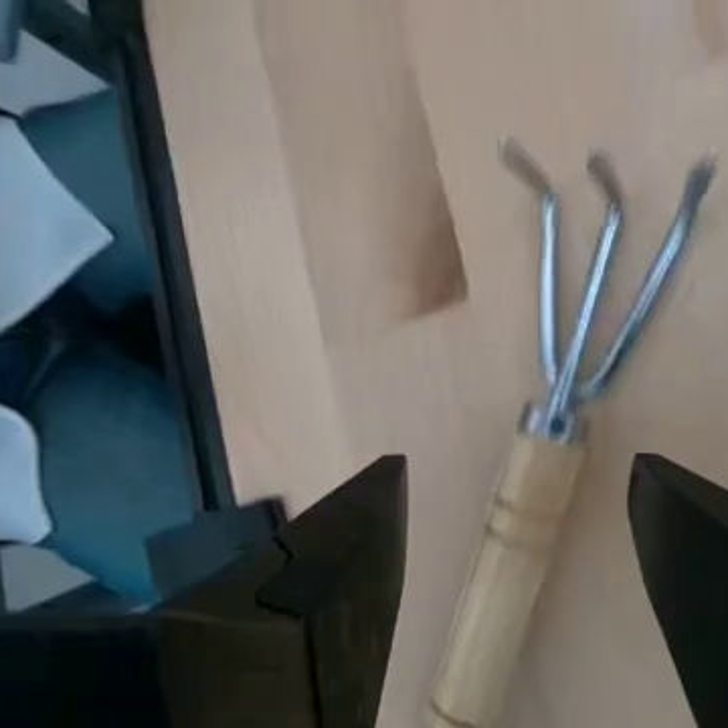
Where do I need to move, side to side and up and down, to be pointing at the wooden-handled fork at (x=532, y=486)? (in meters) Count right and down as positive.
[0.008, 0.022]
Looking down the gripper's axis, how far ahead of the tips is the wooden-handled fork at (x=532, y=486)? (in meters)
0.035
